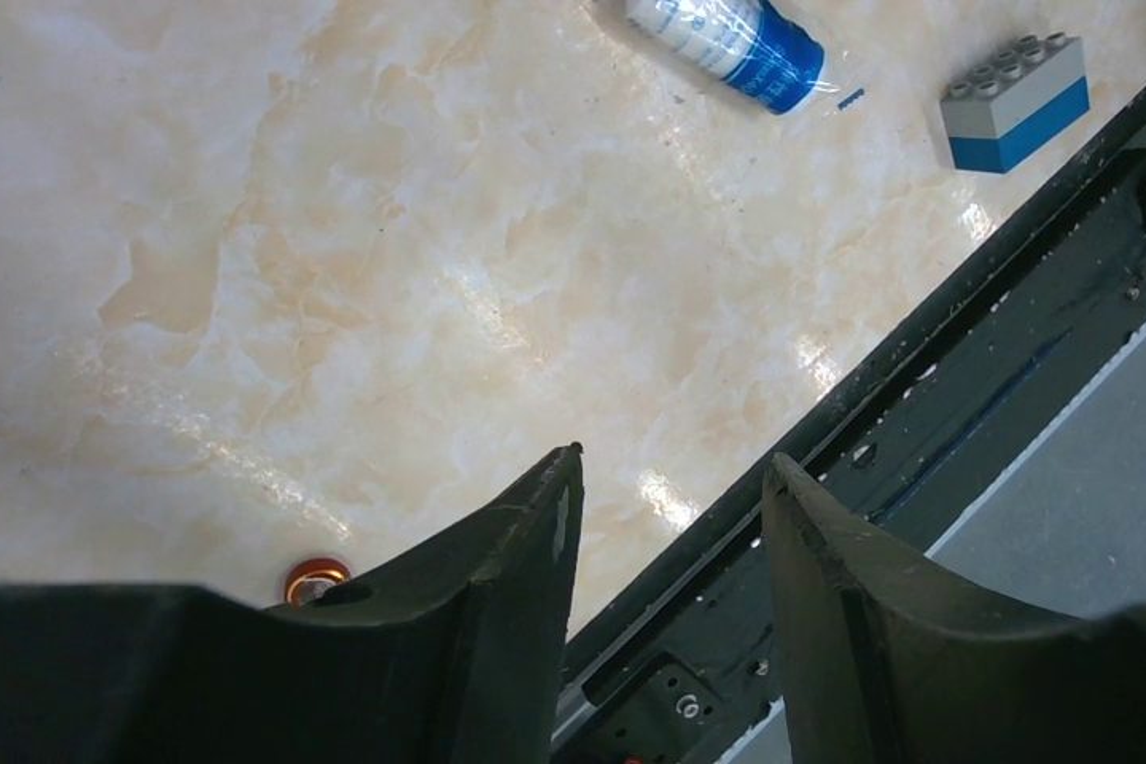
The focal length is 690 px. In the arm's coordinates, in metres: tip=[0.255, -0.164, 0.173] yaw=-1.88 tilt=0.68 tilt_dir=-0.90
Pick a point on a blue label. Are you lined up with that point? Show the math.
Blue label: at (775, 75)
Spot straight below the gripper: (508, 317)
Error right in the picture: about 0.105 m
Error up in the picture: about 0.095 m
Picture right, in the arm's axes = (cos(yaw), sin(yaw)) = (cos(-1.88), sin(-1.88)) = (-0.304, -0.953)
Picture up, in the arm's axes = (-sin(yaw), cos(yaw)) = (0.953, -0.304)
Move = error right * picture right + error up * picture up = 0.105 * (-0.304, -0.953) + 0.095 * (0.953, -0.304) = (0.059, -0.129) m
Goal = tip + move = (0.255, -0.164) + (0.059, -0.129) = (0.314, -0.293) m
Length of the move = sqrt(0.059^2 + (-0.129)^2) = 0.142 m
Lined up (within 0.02 m)? 0.142 >= 0.02, so no
